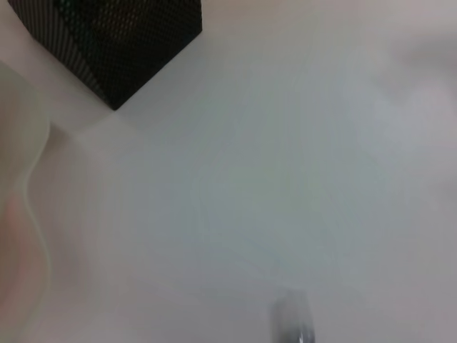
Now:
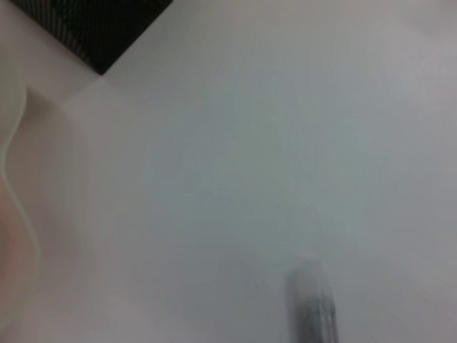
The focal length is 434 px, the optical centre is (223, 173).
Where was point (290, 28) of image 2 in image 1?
[288, 77]
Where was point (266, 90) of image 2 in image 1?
[265, 131]
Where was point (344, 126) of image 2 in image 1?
[336, 166]
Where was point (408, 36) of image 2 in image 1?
[396, 87]
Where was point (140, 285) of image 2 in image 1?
[141, 308]
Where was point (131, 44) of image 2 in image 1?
[143, 85]
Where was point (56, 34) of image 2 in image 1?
[77, 74]
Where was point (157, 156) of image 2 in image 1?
[163, 187]
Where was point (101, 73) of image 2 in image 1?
[115, 109]
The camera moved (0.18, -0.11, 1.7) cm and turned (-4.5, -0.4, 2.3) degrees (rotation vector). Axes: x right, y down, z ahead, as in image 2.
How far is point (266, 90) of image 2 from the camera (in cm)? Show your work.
Same point in image 1: (265, 131)
Lens distortion: small
Without the rotation = (265, 131) rotated by (4.5, 0.4, -2.3) degrees = (266, 94)
Disparity in y = 94 - 90 = 4 px, too small to triangulate
Estimated depth ~ 21.5 cm
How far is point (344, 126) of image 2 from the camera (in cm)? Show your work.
Same point in image 1: (336, 166)
Lens distortion: small
Without the rotation = (336, 166) rotated by (4.5, 0.4, -2.3) degrees = (339, 127)
Disparity in x = 339 - 344 = -5 px, too small to triangulate
Estimated depth ~ 21.1 cm
